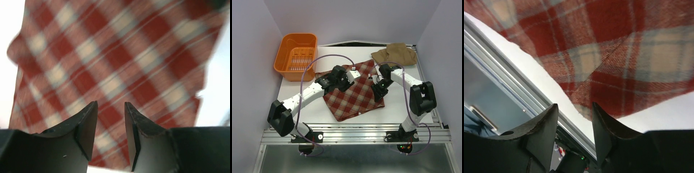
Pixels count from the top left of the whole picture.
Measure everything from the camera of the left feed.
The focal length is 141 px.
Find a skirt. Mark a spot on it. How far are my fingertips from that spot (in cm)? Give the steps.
Where the fingertips would meet: pixel (110, 103), depth ~ 14.9 cm
Skirt: pixel (108, 54), depth ~ 28.2 cm
Forward = object depth - fingertip depth = 28.2 - 14.9 = 13.3 cm
Right of the fingertips ~ -1.0 cm
Down from the fingertips ~ -8.5 cm
Straight-line distance = sqrt(forward**2 + right**2 + down**2) = sqrt(13.3**2 + (-1.0)**2 + (-8.5)**2) = 15.8 cm
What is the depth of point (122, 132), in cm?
29.7
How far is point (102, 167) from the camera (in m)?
0.314
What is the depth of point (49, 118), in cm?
32.4
